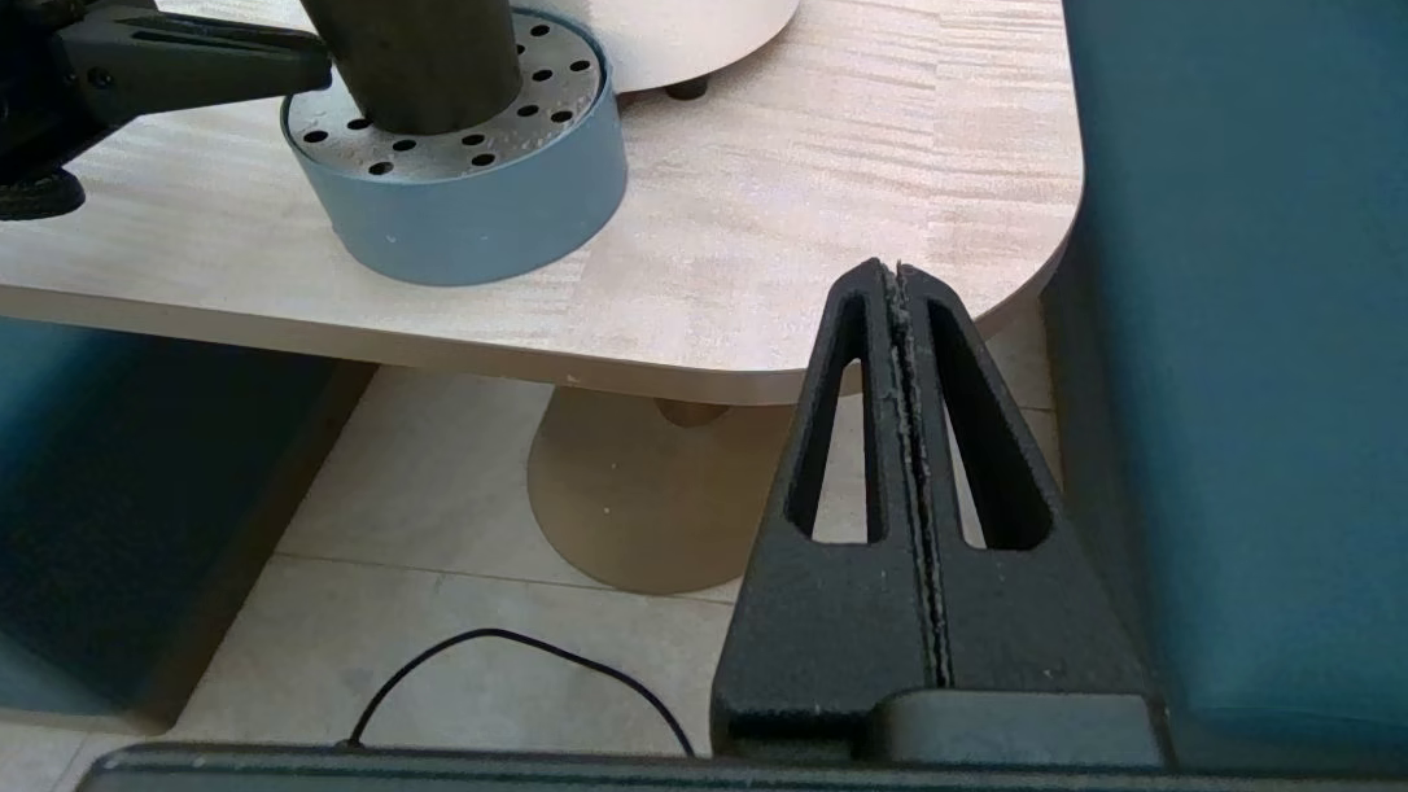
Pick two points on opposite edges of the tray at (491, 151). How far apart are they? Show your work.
Physical size ≈ 11.4 cm
Edge pixels: (328, 216), (616, 102)
Size in pixels = sqrt((616 - 328)^2 + (216 - 102)^2) = 310 px
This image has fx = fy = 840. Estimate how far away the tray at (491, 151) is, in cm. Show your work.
Distance = focal length * physical size / size in pixels = 840 * 11.4 / 310 = 30.9 cm
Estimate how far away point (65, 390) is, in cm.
69.2
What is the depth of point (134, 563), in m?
0.80
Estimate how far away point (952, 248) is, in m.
0.34
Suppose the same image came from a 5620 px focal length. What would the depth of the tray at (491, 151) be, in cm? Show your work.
Distance = focal length * physical size / size in pixels = 5620 * 11.4 / 310 = 206.7 cm
